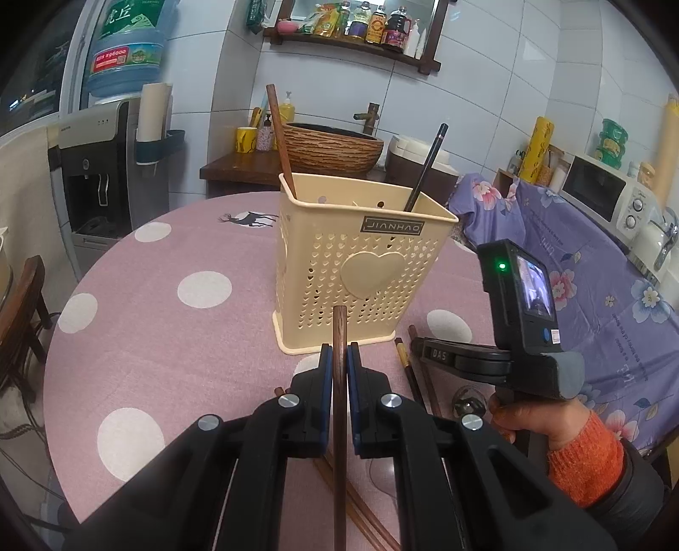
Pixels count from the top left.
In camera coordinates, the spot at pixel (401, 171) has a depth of 0.72 m.
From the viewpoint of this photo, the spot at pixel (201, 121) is 0.63 m away.
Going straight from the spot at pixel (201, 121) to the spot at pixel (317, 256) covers 0.81 m.
